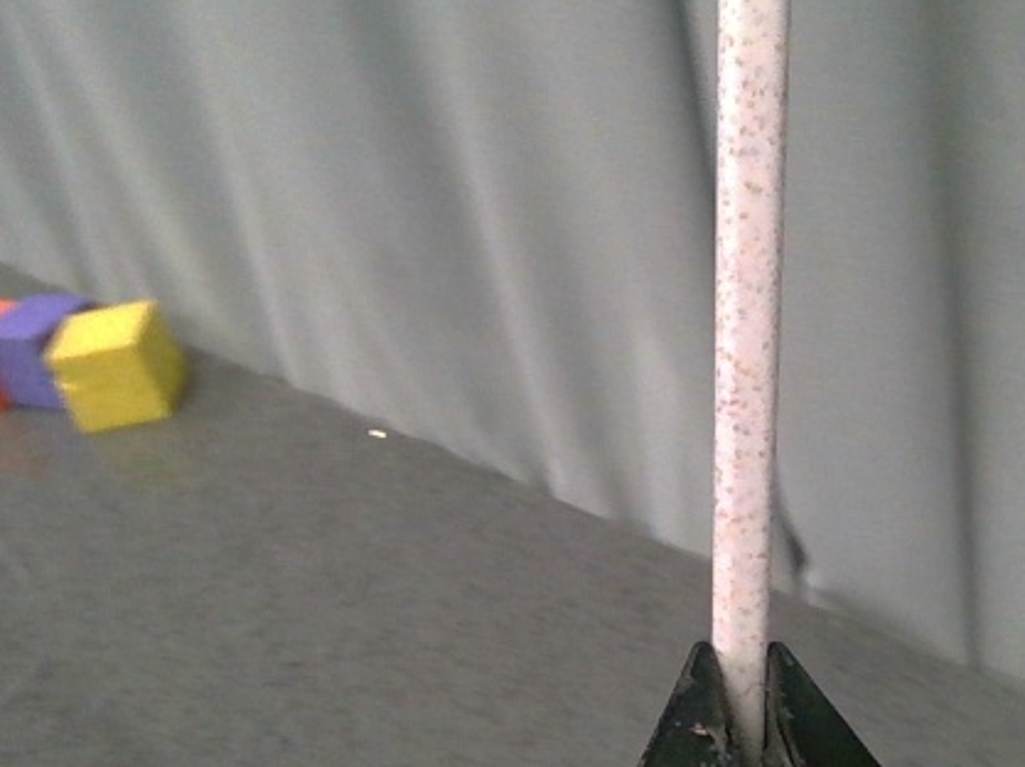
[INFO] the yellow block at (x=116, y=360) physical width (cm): 8
